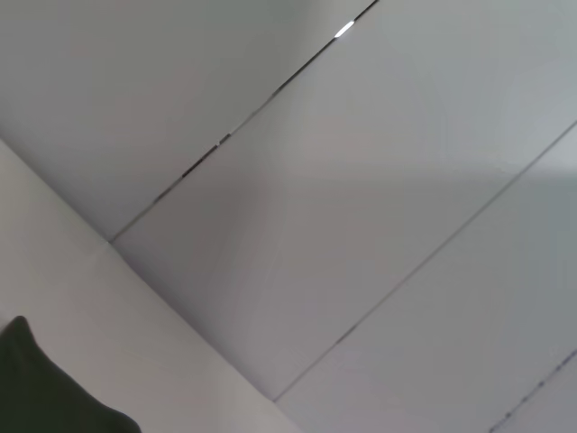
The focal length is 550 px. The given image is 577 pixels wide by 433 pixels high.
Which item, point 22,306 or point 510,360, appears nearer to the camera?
point 22,306

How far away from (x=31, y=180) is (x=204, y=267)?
283 mm

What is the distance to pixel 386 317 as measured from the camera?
955 mm

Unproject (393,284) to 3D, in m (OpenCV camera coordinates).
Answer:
(0.192, 0.111, 0.947)

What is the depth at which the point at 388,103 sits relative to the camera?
2.914 ft

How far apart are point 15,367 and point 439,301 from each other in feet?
2.430

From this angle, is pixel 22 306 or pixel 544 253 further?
pixel 544 253

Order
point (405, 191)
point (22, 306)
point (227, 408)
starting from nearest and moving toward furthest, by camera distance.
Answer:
1. point (22, 306)
2. point (227, 408)
3. point (405, 191)

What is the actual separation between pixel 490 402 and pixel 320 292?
0.401 metres

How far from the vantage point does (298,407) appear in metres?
0.959

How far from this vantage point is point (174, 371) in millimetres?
663

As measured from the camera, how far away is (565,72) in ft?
3.064

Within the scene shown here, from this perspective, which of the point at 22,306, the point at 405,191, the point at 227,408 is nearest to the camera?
the point at 22,306

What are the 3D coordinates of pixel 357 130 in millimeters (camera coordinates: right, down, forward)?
(122, -145, 887)

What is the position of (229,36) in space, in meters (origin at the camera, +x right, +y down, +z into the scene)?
(-0.079, -0.274, 0.824)

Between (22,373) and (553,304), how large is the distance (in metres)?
0.919

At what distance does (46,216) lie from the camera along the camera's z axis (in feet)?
2.315

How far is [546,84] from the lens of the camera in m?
0.931

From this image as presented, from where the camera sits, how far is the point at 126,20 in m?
0.791

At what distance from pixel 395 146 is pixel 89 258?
503mm

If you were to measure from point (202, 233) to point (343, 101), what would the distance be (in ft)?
1.006

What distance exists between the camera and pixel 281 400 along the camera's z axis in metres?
0.950

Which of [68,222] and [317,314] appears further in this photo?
[317,314]
